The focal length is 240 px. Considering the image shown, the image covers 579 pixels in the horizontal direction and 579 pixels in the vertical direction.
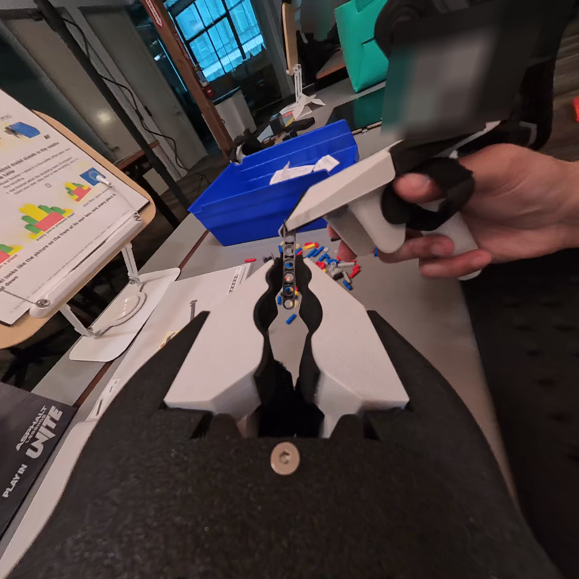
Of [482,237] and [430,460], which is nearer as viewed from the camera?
[430,460]

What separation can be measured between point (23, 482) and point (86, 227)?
13.38 inches

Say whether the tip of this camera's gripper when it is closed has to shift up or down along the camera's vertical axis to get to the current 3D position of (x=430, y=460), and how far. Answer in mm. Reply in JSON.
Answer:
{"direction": "down", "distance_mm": 52}

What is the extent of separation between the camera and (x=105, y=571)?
3.7 centimetres

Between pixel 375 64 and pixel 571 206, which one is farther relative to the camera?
pixel 375 64

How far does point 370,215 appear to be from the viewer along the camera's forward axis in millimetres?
144

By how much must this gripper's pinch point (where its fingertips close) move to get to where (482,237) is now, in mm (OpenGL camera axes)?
(145, 25, -31)

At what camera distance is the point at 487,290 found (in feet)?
0.72

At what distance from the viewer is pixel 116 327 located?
468mm

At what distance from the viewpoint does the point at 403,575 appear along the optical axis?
0.121ft

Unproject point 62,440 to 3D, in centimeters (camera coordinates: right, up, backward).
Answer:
(-30.6, -20.3, -32.7)

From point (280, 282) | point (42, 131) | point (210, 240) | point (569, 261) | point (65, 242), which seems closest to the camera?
point (280, 282)

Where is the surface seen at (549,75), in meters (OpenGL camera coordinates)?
(0.717, 0.590, -0.669)

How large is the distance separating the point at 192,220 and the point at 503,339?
757 millimetres

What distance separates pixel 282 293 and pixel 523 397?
17.5 cm

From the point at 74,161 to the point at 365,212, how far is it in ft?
1.67

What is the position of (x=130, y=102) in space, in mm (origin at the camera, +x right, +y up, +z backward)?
(-2593, 3056, -3967)

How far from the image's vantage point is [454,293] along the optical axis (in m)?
0.25

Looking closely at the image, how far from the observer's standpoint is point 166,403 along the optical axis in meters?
0.06

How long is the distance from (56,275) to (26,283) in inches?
1.22

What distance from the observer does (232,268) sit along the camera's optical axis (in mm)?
450

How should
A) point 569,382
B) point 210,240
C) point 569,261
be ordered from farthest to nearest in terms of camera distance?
point 210,240 > point 569,261 > point 569,382

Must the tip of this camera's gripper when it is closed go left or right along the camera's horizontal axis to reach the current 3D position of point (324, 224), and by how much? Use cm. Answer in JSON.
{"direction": "right", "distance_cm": 6.1}

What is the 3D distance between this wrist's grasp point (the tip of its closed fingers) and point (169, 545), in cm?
12.8

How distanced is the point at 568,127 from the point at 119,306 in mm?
2404

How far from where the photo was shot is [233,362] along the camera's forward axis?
7.5 centimetres

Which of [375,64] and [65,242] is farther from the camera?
[375,64]
